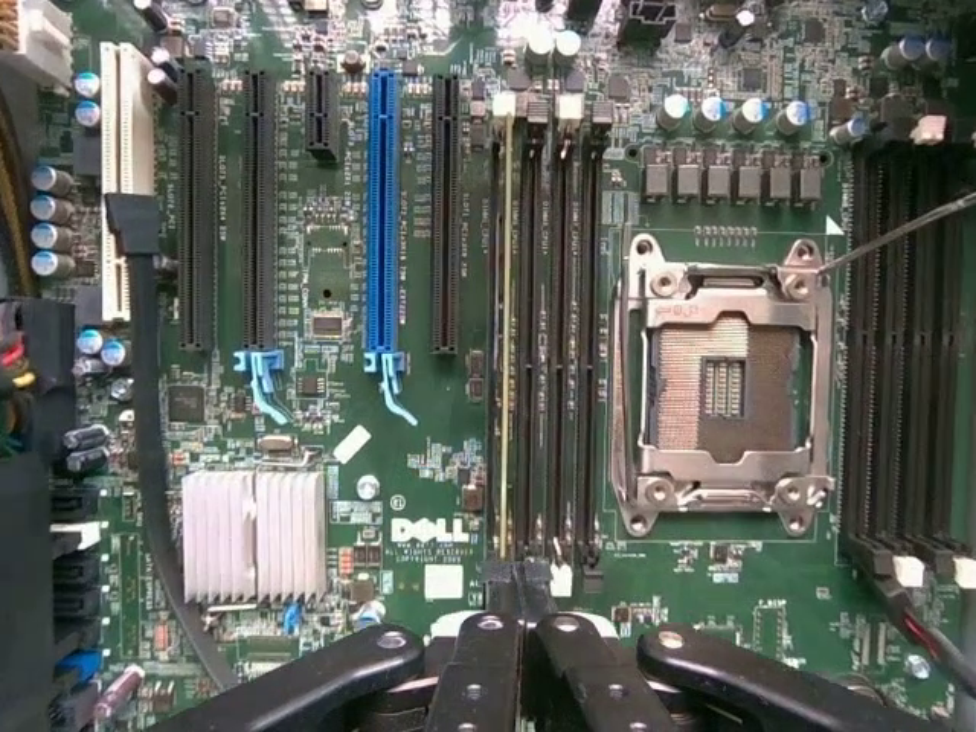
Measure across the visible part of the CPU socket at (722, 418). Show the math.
Physical span ≈ 8.4 cm
Edges: (722, 266), (722, 511)
Span in the image = 511 - 266 = 245 px
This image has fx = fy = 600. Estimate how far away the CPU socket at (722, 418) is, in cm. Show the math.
Distance from the camera = focal length · physical span / span in the image = 600 · 8.4 / 245 = 20.6 cm
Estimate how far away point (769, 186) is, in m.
0.200
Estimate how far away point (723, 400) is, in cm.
20.5
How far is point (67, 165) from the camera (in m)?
0.198
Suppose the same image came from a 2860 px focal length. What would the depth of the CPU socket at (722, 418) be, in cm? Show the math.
Distance from the camera = focal length · physical span / span in the image = 2860 · 8.4 / 245 = 98.1 cm
